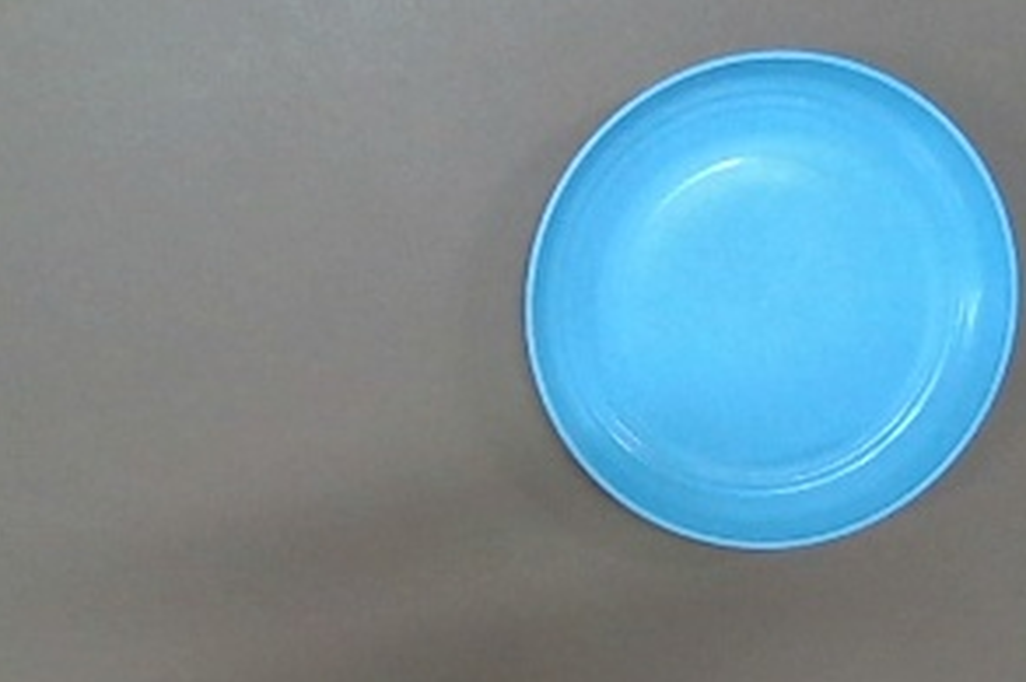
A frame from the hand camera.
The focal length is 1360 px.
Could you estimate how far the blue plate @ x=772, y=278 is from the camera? From the viewpoint of this photo, the blue plate @ x=772, y=278 is 55.4 centimetres away.
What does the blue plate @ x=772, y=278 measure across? The blue plate @ x=772, y=278 measures 19.7 centimetres across.
